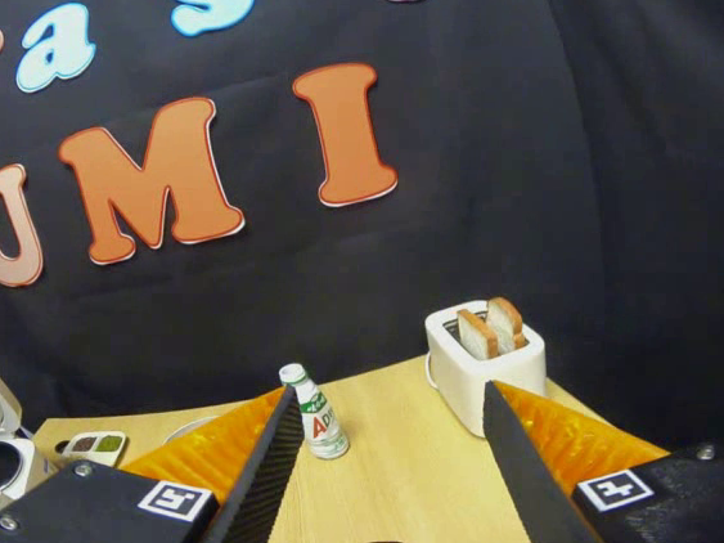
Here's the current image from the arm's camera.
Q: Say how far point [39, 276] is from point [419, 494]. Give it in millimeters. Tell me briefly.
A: ~948 millimetres
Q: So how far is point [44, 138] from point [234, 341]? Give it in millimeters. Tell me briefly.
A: Around 683 millimetres, point to point.
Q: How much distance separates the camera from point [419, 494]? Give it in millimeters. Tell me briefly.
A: Somewhere near 487 millimetres.
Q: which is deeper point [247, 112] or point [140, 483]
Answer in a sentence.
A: It would be point [247, 112].
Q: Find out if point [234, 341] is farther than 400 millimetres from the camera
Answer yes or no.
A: yes
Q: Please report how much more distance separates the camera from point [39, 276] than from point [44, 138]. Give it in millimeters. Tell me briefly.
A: 106 millimetres, approximately.
